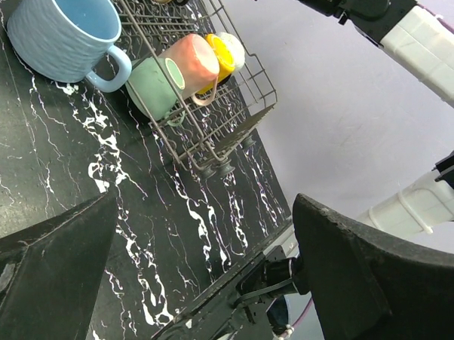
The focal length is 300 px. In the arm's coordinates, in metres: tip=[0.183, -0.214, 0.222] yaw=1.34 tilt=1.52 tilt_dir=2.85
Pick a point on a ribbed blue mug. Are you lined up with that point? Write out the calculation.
Ribbed blue mug: at (64, 26)
Spot straight below the gripper: (20, 270)
Gap right in the image ~ -0.070 m (measured parallel to the ground, though from here the point appears right of the landing spot)
Gap up in the image ~ 0.213 m
Image right, in the arm's axes = (cos(yaw), sin(yaw)) = (cos(1.34), sin(1.34)) = (0.229, 0.973)
Image up, in the arm's axes = (-sin(yaw), cos(yaw)) = (-0.973, 0.229)
Move = gap right * image right + gap up * image up = -0.070 * (0.229, 0.973) + 0.213 * (-0.973, 0.229) = (-0.223, -0.019) m
New position = tip + move = (0.183, -0.214) + (-0.223, -0.019) = (-0.040, -0.233) m
Length of the move = sqrt((-0.223)**2 + (-0.019)**2) = 0.224 m
Lined up (within 0.02 m)? 0.224 >= 0.02, so no
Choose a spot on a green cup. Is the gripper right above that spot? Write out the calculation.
Green cup: at (151, 84)
Spot straight below the gripper: (20, 270)
Gap right in the image ~ 0.056 m
Gap up in the image ~ 0.254 m
Image right, in the arm's axes = (cos(yaw), sin(yaw)) = (cos(1.34), sin(1.34)) = (0.229, 0.973)
Image up, in the arm's axes = (-sin(yaw), cos(yaw)) = (-0.973, 0.229)
Move = gap right * image right + gap up * image up = 0.056 * (0.229, 0.973) + 0.254 * (-0.973, 0.229) = (-0.234, 0.113) m
New position = tip + move = (0.183, -0.214) + (-0.234, 0.113) = (-0.051, -0.101) m
Length of the move = sqrt((-0.234)**2 + 0.113**2) = 0.260 m
Lined up (within 0.02 m)? 0.260 >= 0.02, so no
